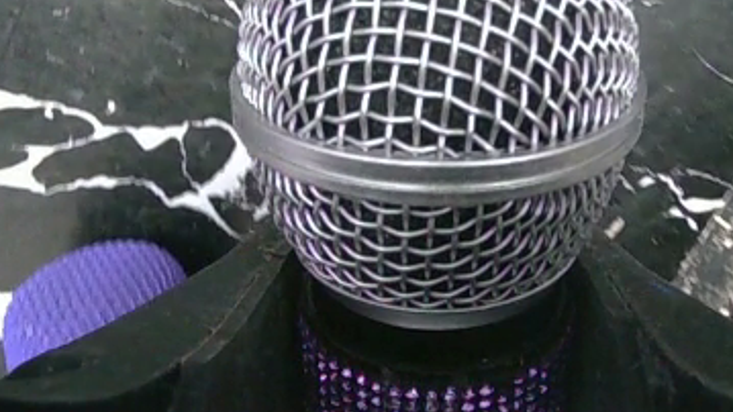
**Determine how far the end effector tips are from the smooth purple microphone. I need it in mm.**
The smooth purple microphone lies roughly 72 mm from the fingertips.

